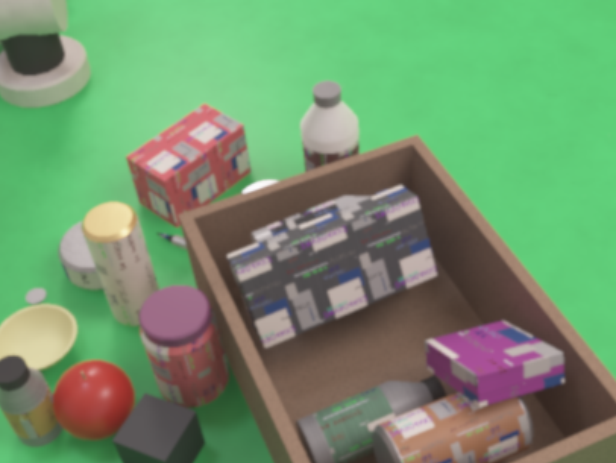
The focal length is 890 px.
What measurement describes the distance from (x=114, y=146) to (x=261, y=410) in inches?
19.95

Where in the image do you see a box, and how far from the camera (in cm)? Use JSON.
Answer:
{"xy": [334, 264], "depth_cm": 80.2}

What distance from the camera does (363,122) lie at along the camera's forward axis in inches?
44.58

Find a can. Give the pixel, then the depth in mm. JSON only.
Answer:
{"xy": [448, 442], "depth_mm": 708}

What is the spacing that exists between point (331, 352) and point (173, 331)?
0.177m

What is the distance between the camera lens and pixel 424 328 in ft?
2.928

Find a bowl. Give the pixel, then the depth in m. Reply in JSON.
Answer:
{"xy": [37, 336], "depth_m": 0.923}

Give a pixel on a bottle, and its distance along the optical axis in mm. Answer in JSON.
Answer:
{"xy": [25, 401], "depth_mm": 788}

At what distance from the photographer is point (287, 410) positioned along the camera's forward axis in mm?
837

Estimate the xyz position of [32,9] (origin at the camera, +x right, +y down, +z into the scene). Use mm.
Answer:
(-339, -273, 1116)

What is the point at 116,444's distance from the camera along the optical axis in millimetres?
772

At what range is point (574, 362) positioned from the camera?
72.9cm

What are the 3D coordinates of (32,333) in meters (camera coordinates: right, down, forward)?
(-0.285, 0.105, 0.925)

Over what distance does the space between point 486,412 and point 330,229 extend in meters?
0.208

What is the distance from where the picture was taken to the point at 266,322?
2.626 ft

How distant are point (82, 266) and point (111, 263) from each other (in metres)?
0.104

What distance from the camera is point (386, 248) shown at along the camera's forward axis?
81.2cm

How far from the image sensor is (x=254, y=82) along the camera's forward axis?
47.53 inches
